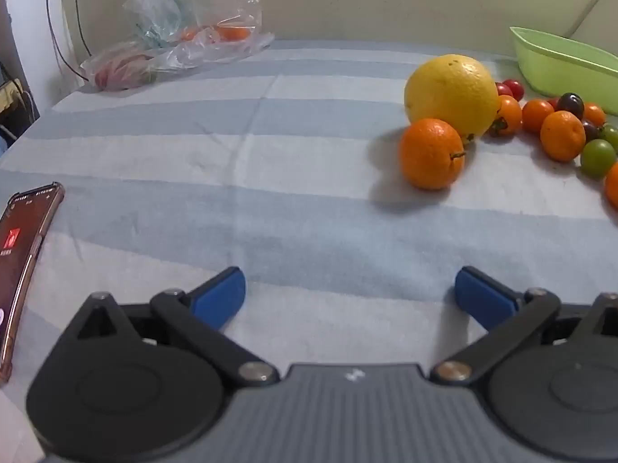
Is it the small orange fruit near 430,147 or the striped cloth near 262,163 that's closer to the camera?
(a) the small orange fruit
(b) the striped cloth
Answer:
a
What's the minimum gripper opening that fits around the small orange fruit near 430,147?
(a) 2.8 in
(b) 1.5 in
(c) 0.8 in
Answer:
b
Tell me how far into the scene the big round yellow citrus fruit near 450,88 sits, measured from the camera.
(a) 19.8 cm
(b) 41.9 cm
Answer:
a
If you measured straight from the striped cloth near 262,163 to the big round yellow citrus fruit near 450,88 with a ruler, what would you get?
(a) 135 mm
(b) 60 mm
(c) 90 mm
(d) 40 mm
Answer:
a
